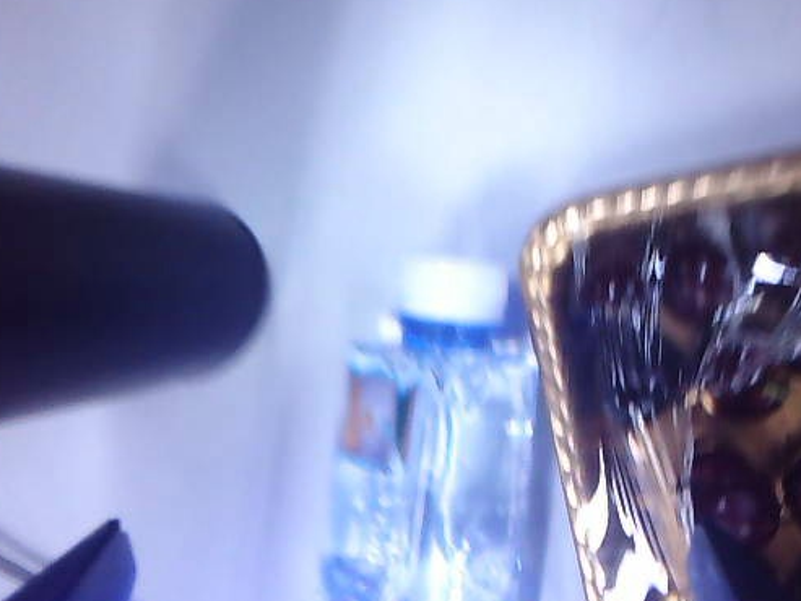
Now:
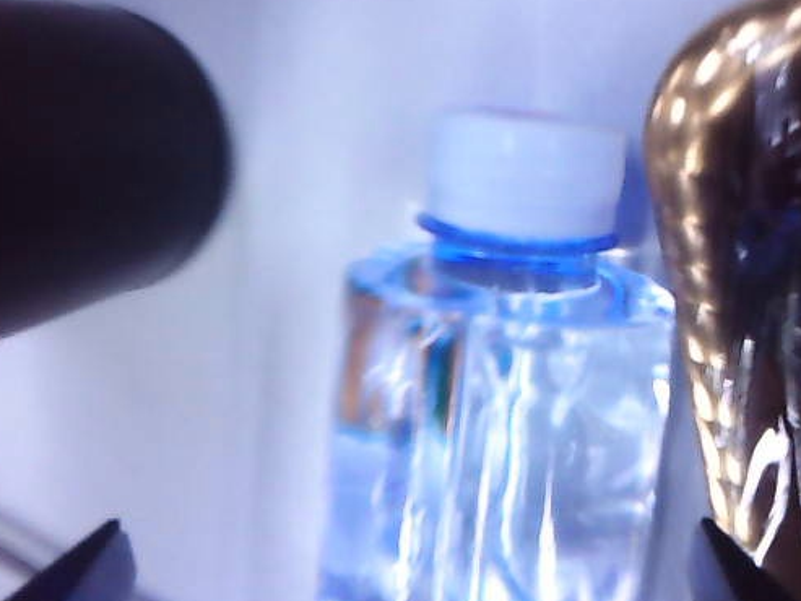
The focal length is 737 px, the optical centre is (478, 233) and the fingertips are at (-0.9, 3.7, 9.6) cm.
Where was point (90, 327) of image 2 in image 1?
[154, 408]
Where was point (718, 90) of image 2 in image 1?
[556, 248]
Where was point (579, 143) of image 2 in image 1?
[483, 272]
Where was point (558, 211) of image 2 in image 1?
[470, 308]
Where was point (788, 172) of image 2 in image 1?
[595, 293]
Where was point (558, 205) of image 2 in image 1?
[470, 304]
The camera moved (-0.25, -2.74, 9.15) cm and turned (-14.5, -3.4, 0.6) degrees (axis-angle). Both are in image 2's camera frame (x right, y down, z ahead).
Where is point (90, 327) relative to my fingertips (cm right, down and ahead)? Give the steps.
Same point in image 1: (154, 408)
Lens distortion: small
With the camera's turn undone = (154, 408) rotated by (14.5, 3.4, -0.6) degrees = (214, 219)
Shift in x = 214 - 90 = 124 px
Pixels from centre = 214 - 478 = -264 px
Depth = (focal length * move right - pixels from centre * move ahead) / shift = (737 * (-0.25) - (-264) * 9.15) / 124 = (-184.25 - (-2415.6)) / 124 = 2231.35 / 124 = 18.0 cm
Right of the camera = (x - centre x) * depth / focal length = (90 - 478) * 18.0 / 737 = -9.5 cm
Down from the camera = (y - centre y) * depth / focal length = (327 - 233) * 18.0 / 737 = 2.3 cm
Offset = (right, down, depth) - fingertips = (-9.5, 2.3, 18.0) - (-0.9, 3.7, 9.6) = (-8.6, -1.4, 8.4) cm
If I closed now, would that point be between the fingertips? no
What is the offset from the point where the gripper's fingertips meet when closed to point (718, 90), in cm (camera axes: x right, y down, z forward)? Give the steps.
Same point in image 1: (556, 248)
Lens distortion: small
With the camera's turn undone = (556, 248) rotated by (14.5, 3.4, -0.6) degrees = (603, 56)
Shift in x = 603 - 718 = -115 px
Pixels from centre = 603 - 478 = 125 px
Depth = (focal length * move right - pixels from centre * move ahead) / shift = (737 * (-0.25) - 125 * 9.15) / (-115) = (-184.25 - 1143.75) / (-115) = -1328 / (-115) = 11.5 cm
Right of the camera = (x - centre x) * depth / focal length = (718 - 478) * 11.5 / 737 = 3.7 cm
Down from the camera = (y - centre y) * depth / focal length = (90 - 233) * 11.5 / 737 = -2.2 cm
Offset = (right, down, depth) - fingertips = (3.7, -2.2, 11.5) - (-0.9, 3.7, 9.6) = (4.6, -5.9, 1.9) cm
If I closed now, would that point be between the fingertips? no
